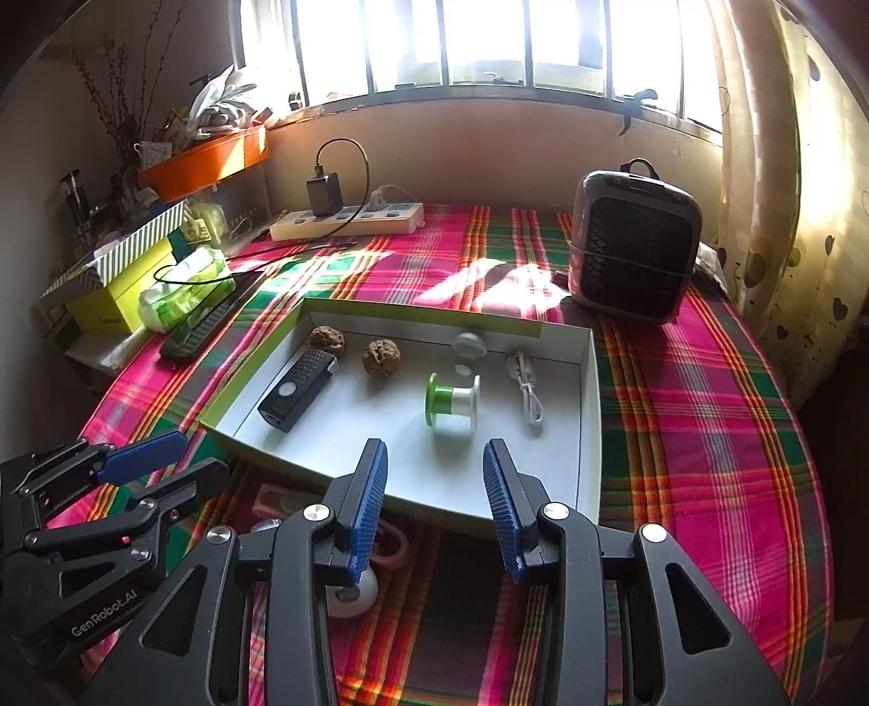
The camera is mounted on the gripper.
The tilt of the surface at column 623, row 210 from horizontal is 84°.
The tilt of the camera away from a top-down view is 47°.
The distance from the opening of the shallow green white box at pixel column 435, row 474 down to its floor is 0.033 metres.
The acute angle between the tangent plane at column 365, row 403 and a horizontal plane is 1°.
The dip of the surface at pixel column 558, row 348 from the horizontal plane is 87°.
